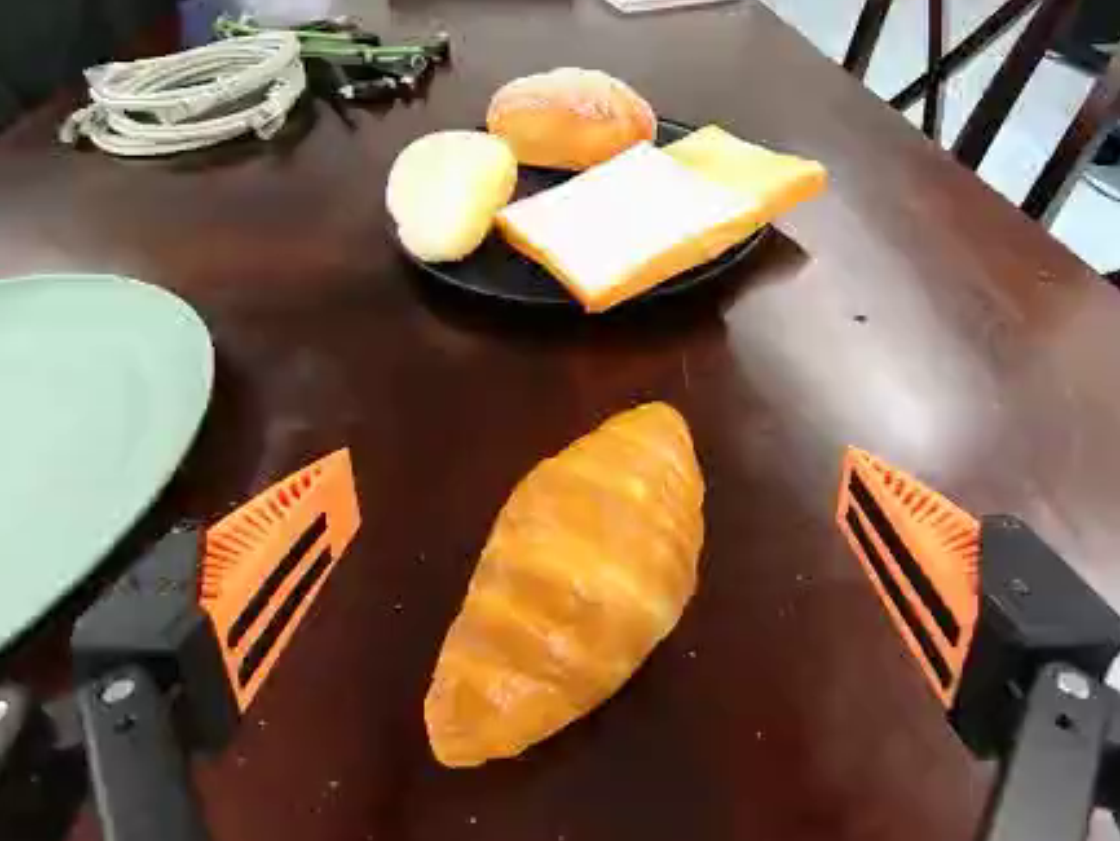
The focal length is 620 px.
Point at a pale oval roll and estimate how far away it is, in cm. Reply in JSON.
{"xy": [448, 197], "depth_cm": 34.8}
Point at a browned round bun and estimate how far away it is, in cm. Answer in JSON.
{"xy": [572, 120], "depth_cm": 40.2}
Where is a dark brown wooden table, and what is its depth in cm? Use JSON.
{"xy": [854, 775], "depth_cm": 18.0}
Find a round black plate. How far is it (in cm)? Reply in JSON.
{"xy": [477, 280], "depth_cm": 34.9}
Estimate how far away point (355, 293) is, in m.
0.358
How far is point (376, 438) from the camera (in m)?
0.277
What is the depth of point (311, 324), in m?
0.339
